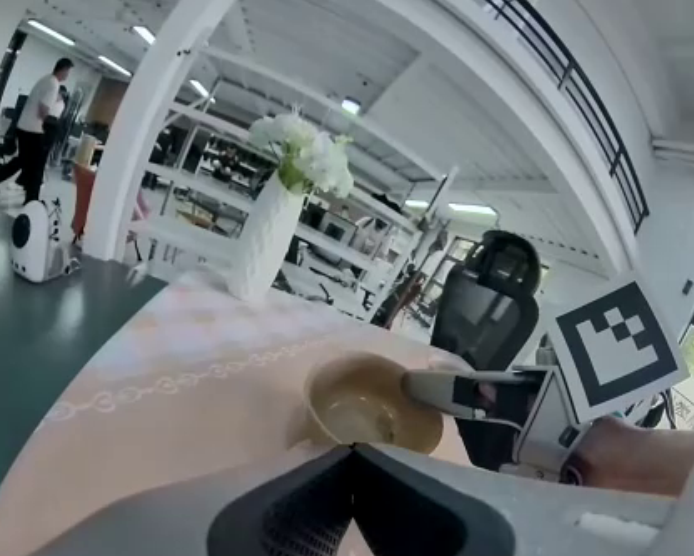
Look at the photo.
Along the camera's viewing axis, the surface at (159,465) is 0.106 m out.
From the camera's viewpoint, the farther of the surface at (356,338) and the surface at (342,231) is the surface at (342,231).
From the viewpoint of this photo, the surface at (496,269) is 0.732 m away.
